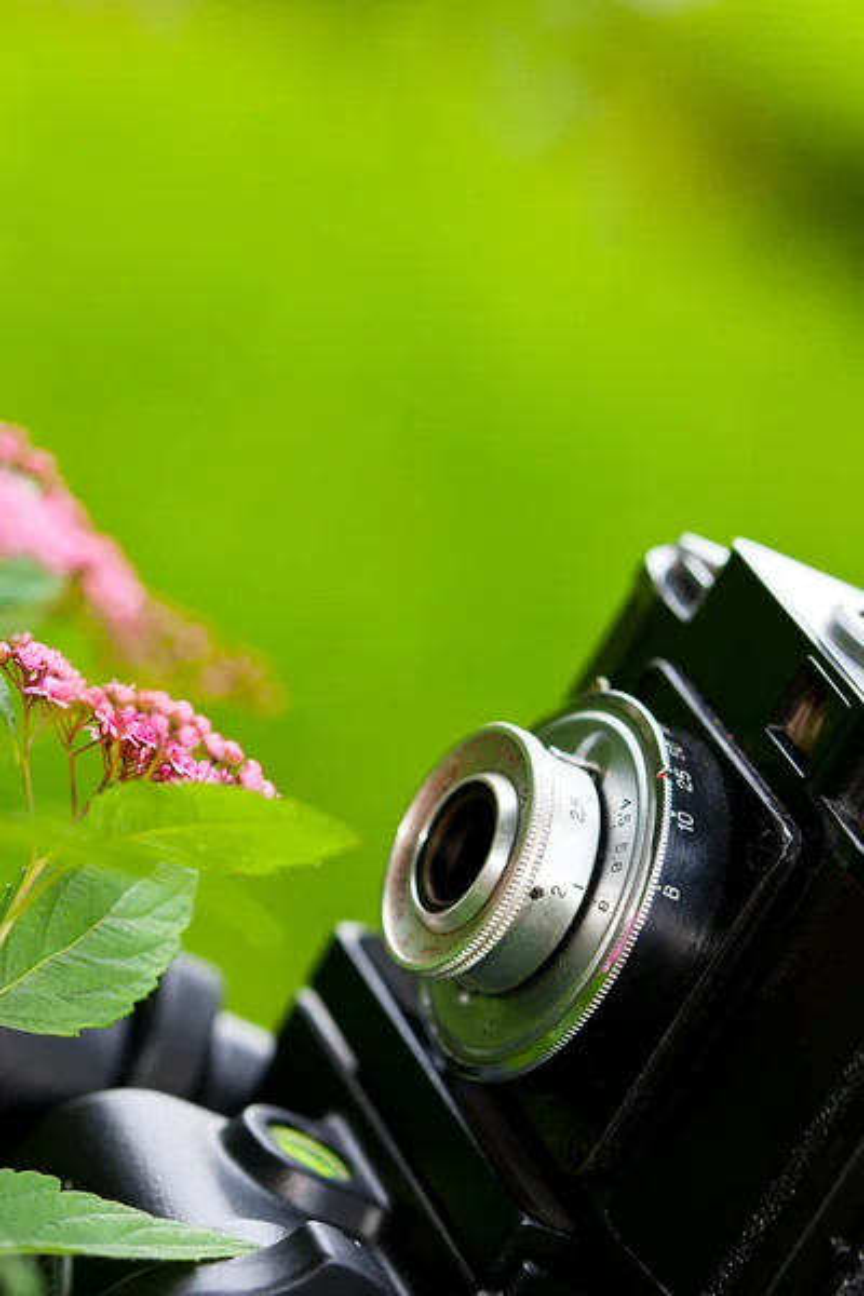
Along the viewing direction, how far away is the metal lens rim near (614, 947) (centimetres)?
31.0
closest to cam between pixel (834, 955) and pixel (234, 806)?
pixel (234, 806)
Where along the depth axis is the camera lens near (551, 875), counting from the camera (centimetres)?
31.3
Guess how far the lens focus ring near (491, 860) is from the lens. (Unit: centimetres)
31.4
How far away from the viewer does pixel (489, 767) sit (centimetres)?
32.8
